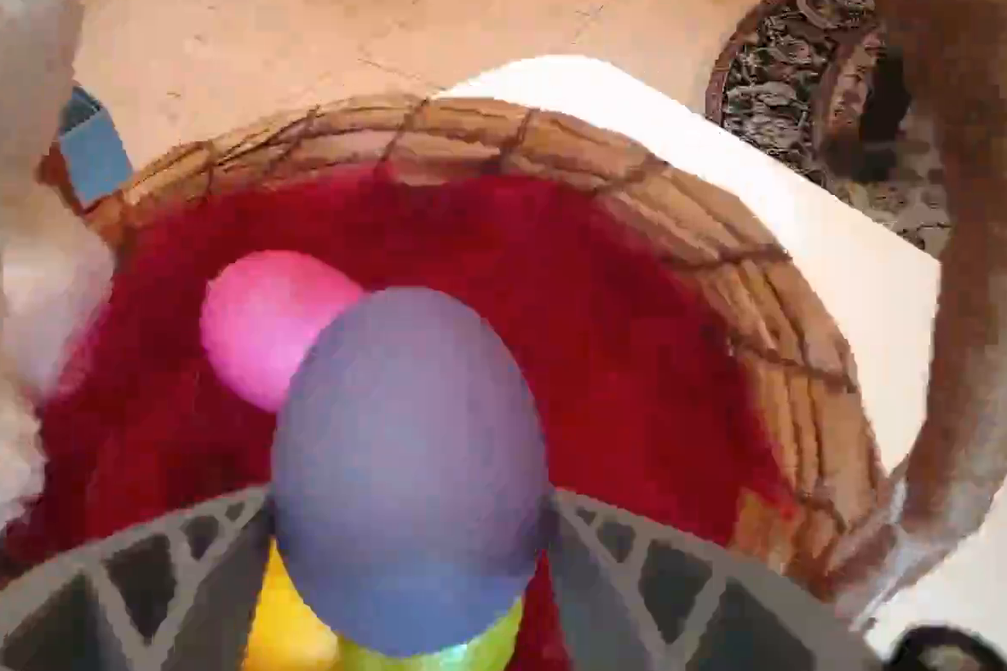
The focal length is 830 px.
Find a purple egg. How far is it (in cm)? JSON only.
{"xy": [408, 467], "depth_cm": 10.9}
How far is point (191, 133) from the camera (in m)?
1.733
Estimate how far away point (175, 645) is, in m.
0.086
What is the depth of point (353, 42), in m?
1.896
